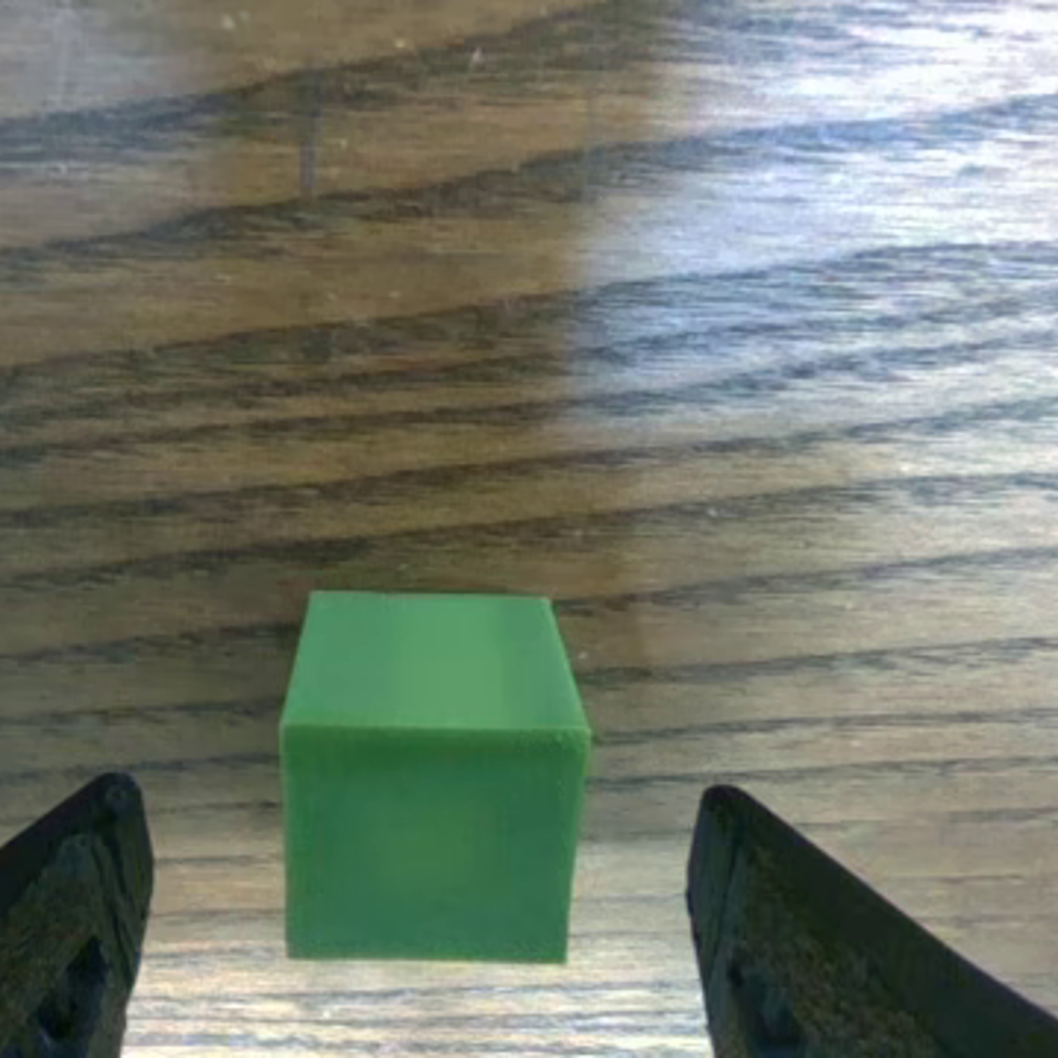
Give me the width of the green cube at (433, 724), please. 2.5 cm
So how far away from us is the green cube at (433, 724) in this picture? 8.1 cm
